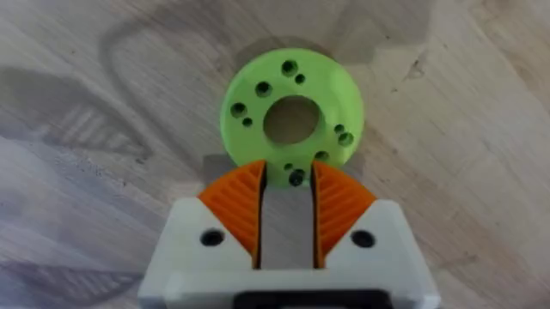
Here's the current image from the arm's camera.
### What's the camera's distance to the flat green disc seen at 258,94? Give it in millimeters.
181

### please estimate depth for point 242,221
Give it in millimeters.
130

### Estimate, in the real 3D scene, the distance from point 242,221 to the flat green disc seen at 258,94. Give it in millimeters.
80

### How far into the scene is point 396,101, counting from the camera? Give it in millimeters.
207

### What depth would a depth sensor at the camera report for point 81,165? Give it in millimeters.
206

### Can you tell how far point 349,85 is from the camera? Give it in millimeters.
183

### Give me the depth of point 517,63. Give it in millimeters.
205

